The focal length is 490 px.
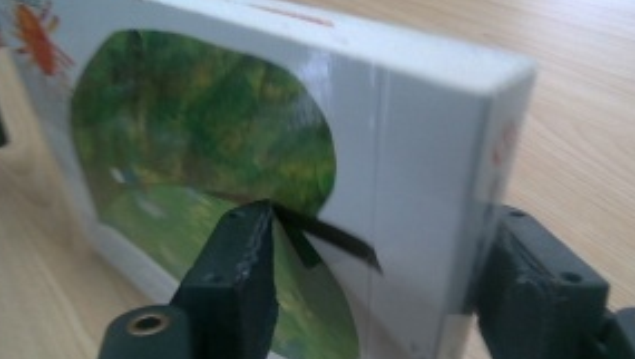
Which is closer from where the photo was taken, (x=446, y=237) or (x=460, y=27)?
(x=446, y=237)

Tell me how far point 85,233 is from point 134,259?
2.07 inches

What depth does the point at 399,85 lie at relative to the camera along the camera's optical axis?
0.212ft

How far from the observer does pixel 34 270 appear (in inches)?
8.96

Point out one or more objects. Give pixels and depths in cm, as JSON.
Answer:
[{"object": "book", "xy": [192, 134], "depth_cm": 10.7}]

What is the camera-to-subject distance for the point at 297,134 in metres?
0.082

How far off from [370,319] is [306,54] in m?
0.048

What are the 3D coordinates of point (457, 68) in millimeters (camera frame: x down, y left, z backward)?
(-14, -18, -62)

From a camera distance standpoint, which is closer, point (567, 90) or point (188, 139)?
point (188, 139)

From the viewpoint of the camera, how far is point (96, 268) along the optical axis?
0.222 metres

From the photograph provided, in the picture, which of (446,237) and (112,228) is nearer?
(446,237)

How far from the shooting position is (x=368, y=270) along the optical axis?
0.083 meters

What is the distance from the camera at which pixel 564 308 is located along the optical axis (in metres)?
0.066

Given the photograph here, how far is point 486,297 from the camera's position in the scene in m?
0.084

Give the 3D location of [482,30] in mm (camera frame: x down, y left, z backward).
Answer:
(-104, -115, -341)

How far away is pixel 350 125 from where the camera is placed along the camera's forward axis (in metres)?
0.073

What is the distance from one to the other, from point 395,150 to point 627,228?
17.4 cm

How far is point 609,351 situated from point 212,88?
0.257 ft
